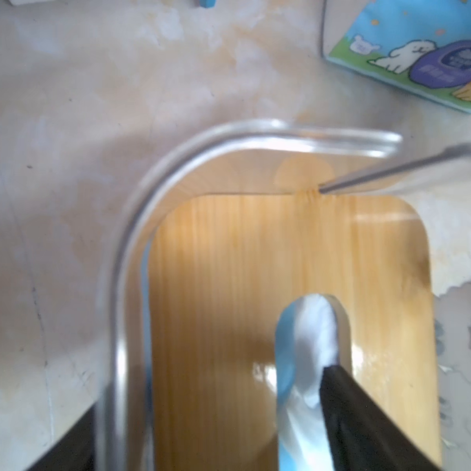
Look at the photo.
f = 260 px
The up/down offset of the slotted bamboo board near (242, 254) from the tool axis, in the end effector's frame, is 4 centimetres up.
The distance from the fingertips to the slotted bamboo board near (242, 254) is 5 centimetres.
